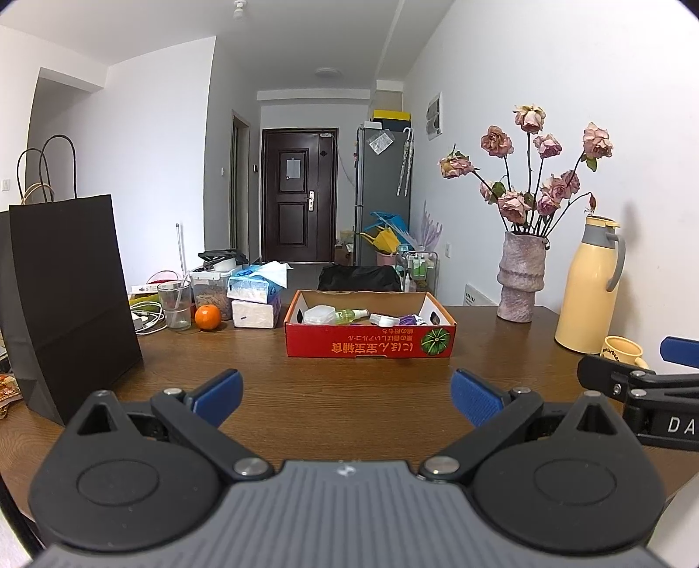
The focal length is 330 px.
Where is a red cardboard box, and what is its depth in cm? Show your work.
Position in the image: (358, 340)
Edges: (284, 323), (456, 326)
Span in pixels = √((456 - 284)² + (326 - 323)²) = 172 px
Actual span ≈ 32.8 cm
Depth = focal length · actual span / span in pixels = 330 · 32.8 / 172 = 62.9 cm
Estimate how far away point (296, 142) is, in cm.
464.6
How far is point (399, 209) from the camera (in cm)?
331.6
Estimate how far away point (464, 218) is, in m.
1.883
